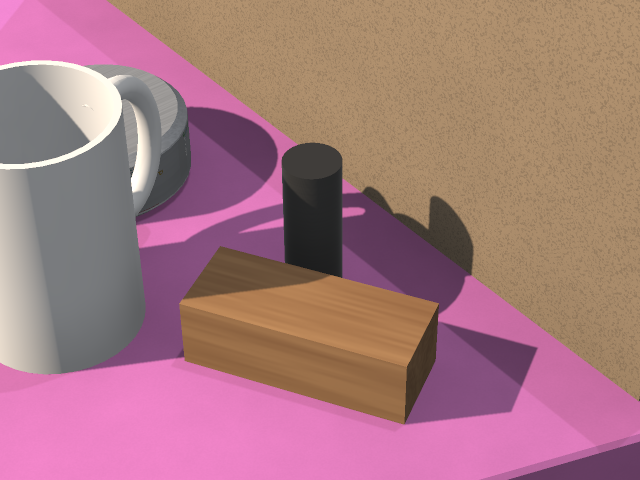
Operator: closer to camera: the surface at (48, 187) or the surface at (209, 194)?
Robot: The surface at (48, 187)
Operator: Estimate how far from the lens the block at (310, 333) is.
Robot: ~54.8 cm
Operator: Pick the farther one: the mug at (71, 214) or the surface at (143, 207).
Robot: The surface at (143, 207)
Operator: Roughly how far is the cylinder at (313, 207) from the mug at (71, 214) in the actual scene?
Robot: ~10.1 cm
Operator: I'd like the distance from the camera to the cylinder at (313, 207).
Robot: ~57.8 cm
Operator: What's the camera's distance to the surface at (517, 97)?
Robot: ~54.4 cm
Operator: Please report the distance between the lens and the surface at (469, 51).
Robot: ~55.6 cm
